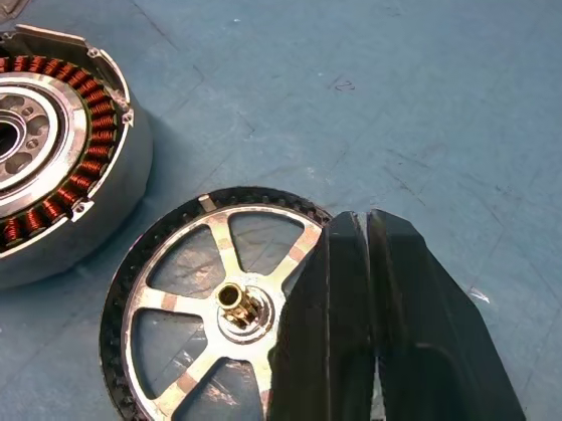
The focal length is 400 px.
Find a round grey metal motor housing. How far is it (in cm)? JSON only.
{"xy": [74, 130], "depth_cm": 14.3}
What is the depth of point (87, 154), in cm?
14.0
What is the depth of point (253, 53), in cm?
19.8
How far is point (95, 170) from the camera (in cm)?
13.8
